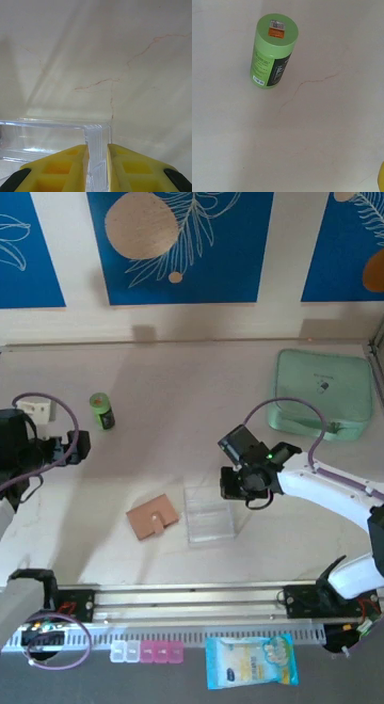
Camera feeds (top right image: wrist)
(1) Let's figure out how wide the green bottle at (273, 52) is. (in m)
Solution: 0.045 metres
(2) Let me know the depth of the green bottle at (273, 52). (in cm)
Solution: 23.5 centimetres
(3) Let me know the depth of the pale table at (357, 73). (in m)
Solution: 0.360 metres
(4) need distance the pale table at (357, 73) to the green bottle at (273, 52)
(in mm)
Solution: 193 millimetres
